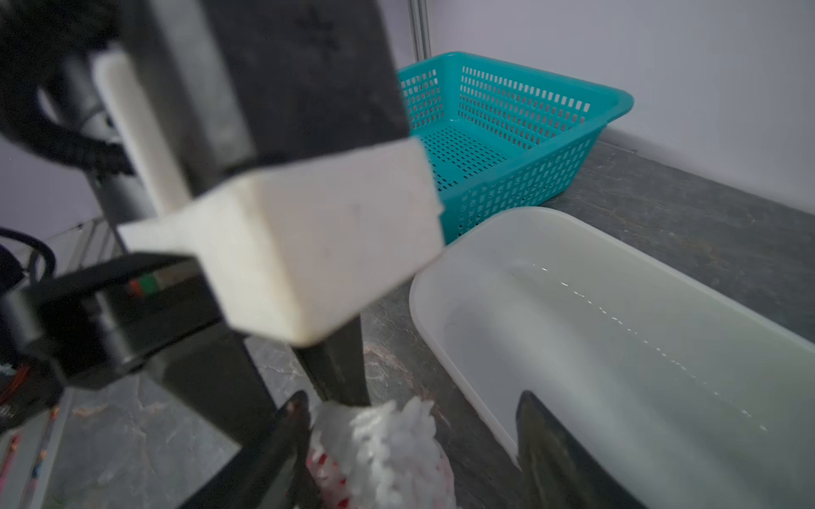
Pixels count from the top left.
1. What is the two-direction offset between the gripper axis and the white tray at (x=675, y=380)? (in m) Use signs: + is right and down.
(+0.184, +0.079)
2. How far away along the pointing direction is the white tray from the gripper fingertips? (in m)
0.078
